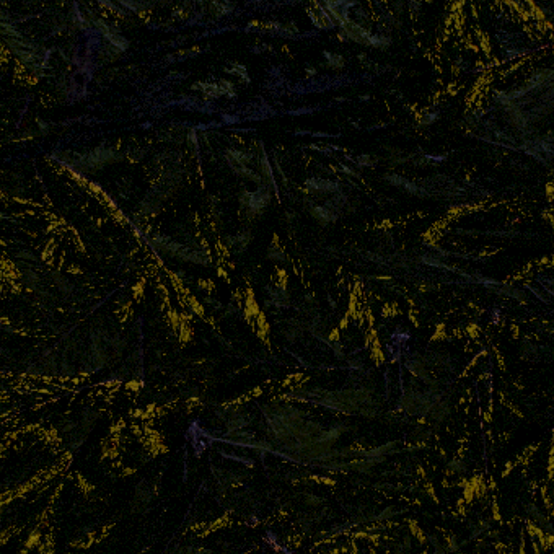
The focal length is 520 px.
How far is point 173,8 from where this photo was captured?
1.65m

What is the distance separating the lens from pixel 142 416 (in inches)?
60.9

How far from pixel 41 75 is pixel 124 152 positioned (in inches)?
10.7

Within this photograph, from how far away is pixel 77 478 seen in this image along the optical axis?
1377 millimetres

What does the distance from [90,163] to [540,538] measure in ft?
8.64

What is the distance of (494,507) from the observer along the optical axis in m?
1.71

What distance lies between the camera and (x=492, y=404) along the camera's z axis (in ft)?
6.36

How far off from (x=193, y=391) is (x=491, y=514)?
1.12m

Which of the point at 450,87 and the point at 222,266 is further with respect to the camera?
the point at 450,87

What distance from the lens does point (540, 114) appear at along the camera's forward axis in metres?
1.90

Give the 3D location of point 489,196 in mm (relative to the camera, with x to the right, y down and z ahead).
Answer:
(707, -251, 1744)

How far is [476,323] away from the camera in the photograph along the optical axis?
2111 millimetres

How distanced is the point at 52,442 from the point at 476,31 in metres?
1.58

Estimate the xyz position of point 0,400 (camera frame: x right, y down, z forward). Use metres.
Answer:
(-0.80, 0.37, 1.52)

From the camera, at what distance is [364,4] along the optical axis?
120 centimetres

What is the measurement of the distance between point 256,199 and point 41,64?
0.65m

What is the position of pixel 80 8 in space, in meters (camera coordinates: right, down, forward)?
(-0.54, -0.73, 1.62)

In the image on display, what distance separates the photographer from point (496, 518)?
1.69 metres

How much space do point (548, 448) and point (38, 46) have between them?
6.69ft
